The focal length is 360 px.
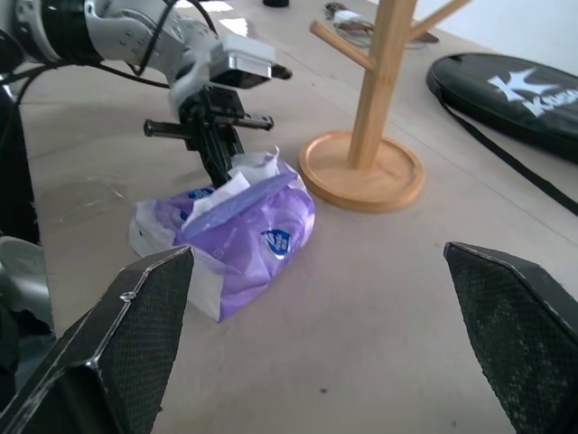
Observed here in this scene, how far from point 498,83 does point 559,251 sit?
0.937 feet

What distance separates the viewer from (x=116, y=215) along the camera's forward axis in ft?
0.972

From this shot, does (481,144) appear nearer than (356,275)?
No

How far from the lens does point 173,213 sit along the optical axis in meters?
0.241

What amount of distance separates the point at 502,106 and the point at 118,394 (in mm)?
510

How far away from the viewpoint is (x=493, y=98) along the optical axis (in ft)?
1.470

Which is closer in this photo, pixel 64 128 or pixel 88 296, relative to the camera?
pixel 88 296

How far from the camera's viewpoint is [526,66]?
54.0cm

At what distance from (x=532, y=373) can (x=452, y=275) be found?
0.120 ft

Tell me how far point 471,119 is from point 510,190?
0.149 metres

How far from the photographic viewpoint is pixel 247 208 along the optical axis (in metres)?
0.228

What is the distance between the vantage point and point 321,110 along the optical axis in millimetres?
446

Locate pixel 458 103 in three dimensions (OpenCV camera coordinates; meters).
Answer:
(0.234, -0.152, 0.473)

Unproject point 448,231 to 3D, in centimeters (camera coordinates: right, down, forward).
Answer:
(14.3, 1.3, 30.8)

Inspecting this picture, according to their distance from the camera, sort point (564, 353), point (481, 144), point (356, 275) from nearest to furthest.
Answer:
point (564, 353)
point (356, 275)
point (481, 144)

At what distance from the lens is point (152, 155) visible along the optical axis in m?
0.354

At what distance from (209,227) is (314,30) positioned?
0.517ft

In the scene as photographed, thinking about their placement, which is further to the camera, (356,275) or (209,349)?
(356,275)

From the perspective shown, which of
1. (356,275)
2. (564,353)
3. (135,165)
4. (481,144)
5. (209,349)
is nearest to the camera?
(564,353)

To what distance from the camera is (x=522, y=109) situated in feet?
1.396

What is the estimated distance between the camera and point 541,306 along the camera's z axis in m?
0.065

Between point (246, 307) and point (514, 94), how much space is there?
44.8 cm

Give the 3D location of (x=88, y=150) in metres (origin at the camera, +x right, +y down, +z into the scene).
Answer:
(-0.196, -0.067, 0.354)
